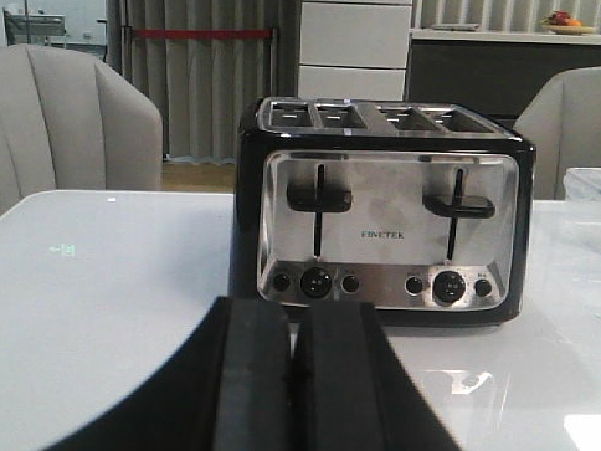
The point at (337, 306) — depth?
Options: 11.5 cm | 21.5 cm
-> 11.5 cm
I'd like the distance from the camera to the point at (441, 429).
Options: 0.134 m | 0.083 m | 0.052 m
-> 0.083 m
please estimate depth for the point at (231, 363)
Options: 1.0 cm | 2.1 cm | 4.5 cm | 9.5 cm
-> 9.5 cm
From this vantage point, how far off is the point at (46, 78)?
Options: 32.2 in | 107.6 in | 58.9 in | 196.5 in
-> 58.9 in
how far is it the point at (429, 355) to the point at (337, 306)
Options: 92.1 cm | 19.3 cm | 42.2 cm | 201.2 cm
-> 42.2 cm
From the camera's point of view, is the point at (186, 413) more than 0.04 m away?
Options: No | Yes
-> Yes
